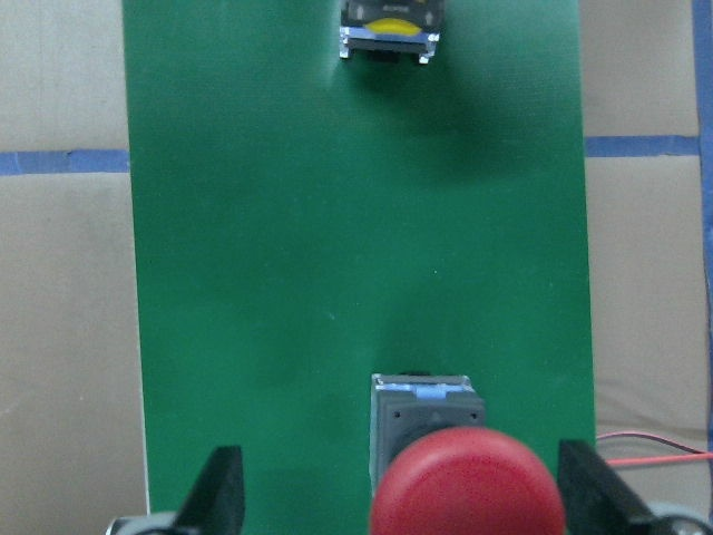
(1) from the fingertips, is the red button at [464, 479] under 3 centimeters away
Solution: no
